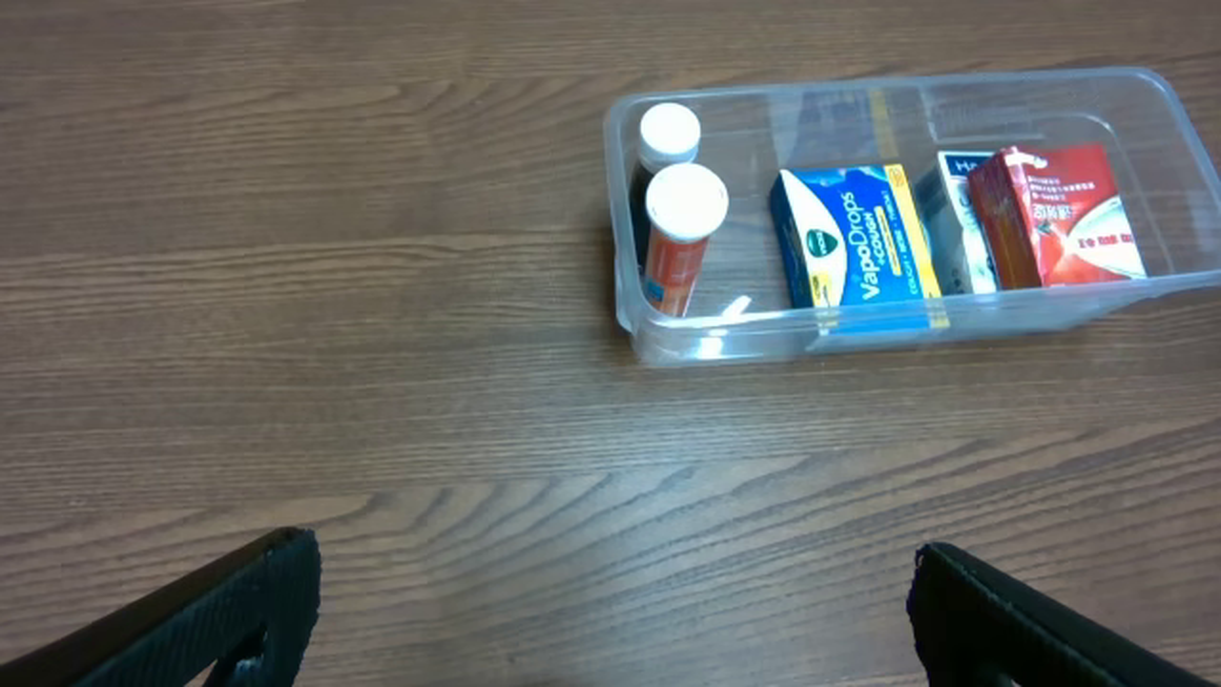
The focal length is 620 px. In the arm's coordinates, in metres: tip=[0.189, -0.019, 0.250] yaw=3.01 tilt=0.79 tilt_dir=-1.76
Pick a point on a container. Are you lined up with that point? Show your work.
Container: at (874, 121)
Going straight down, the gripper lands at: (583, 561)
Gap right in the image ≈ 0.162 m
Gap up in the image ≈ 0.242 m
Image right, in the arm's axes = (cos(yaw), sin(yaw)) = (cos(3.01), sin(3.01)) = (-0.991, 0.131)
Image up, in the arm's axes = (-sin(yaw), cos(yaw)) = (-0.131, -0.991)
Move = gap right × image right + gap up × image up = 0.162 × (-0.991, 0.131) + 0.242 × (-0.131, -0.991) = (-0.192, -0.219) m
Goal = tip + move = (0.189, -0.019) + (-0.192, -0.219) = (-0.003, -0.238) m
Length of the move = √((-0.192)² + (-0.219)²) = 0.291 m
Lined up (within 0.02 m)? 0.291 ≥ 0.02, so no
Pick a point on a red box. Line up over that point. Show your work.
Red box: at (1044, 191)
Going straight down, the gripper lands at: (583, 561)
Gap right in the image ≈ 0.250 m
Gap up in the image ≈ 0.195 m
Image right, in the arm's axes = (cos(yaw), sin(yaw)) = (cos(3.01), sin(3.01)) = (-0.991, 0.131)
Image up, in the arm's axes = (-sin(yaw), cos(yaw)) = (-0.131, -0.991)
Move = gap right × image right + gap up × image up = 0.250 × (-0.991, 0.131) + 0.195 × (-0.131, -0.991) = (-0.273, -0.160) m
Goal = tip + move = (0.189, -0.019) + (-0.273, -0.160) = (-0.084, -0.179) m
Length of the move = √((-0.273)² + (-0.160)²) = 0.316 m
Already lined up (within 0.02 m)? 0.316 ≥ 0.02, so no
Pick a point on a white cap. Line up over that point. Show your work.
White cap: at (689, 197)
Going straight down, the gripper lands at: (583, 561)
Gap right in the image ≈ 0.038 m
Gap up in the image ≈ 0.144 m
Image right, in the arm's axes = (cos(yaw), sin(yaw)) = (cos(3.01), sin(3.01)) = (-0.991, 0.131)
Image up, in the arm's axes = (-sin(yaw), cos(yaw)) = (-0.131, -0.991)
Move = gap right × image right + gap up × image up = 0.038 × (-0.991, 0.131) + 0.144 × (-0.131, -0.991) = (-0.057, -0.138) m
Goal = tip + move = (0.189, -0.019) + (-0.057, -0.138) = (0.132, -0.157) m
Length of the move = √((-0.057)² + (-0.138)²) = 0.149 m
Already lined up (within 0.02 m)? 0.149 ≥ 0.02, so no
